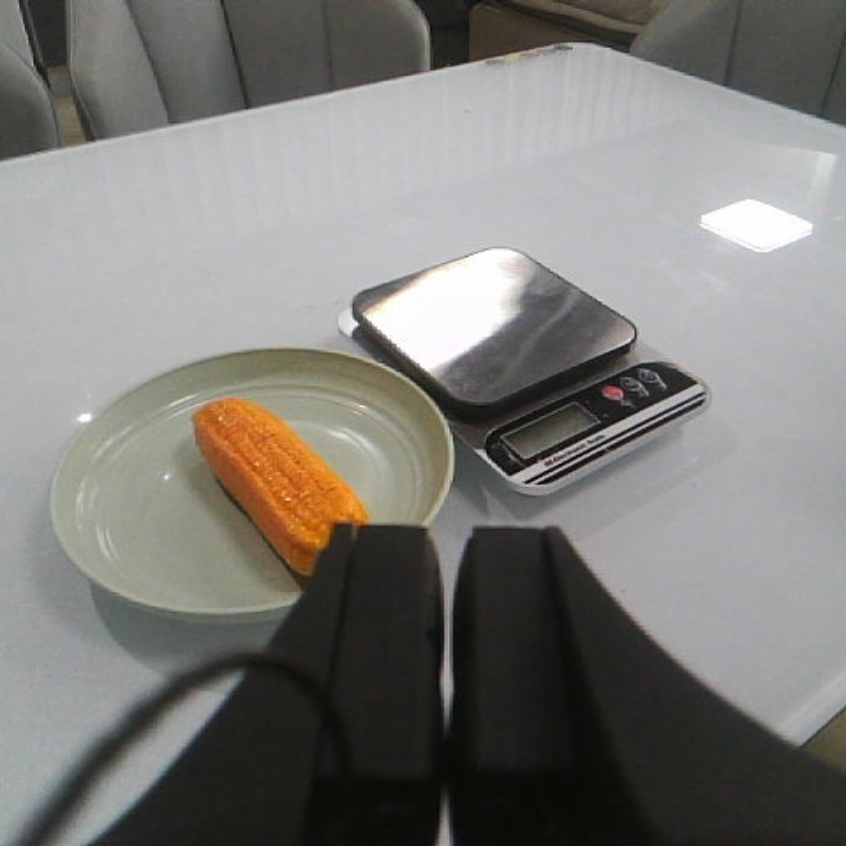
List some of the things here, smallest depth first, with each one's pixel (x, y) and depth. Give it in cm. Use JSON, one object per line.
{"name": "light green plate", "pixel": [136, 506], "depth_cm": 43.0}
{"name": "digital kitchen scale", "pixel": [549, 385], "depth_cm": 48.0}
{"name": "gray chair", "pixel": [136, 64], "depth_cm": 107.1}

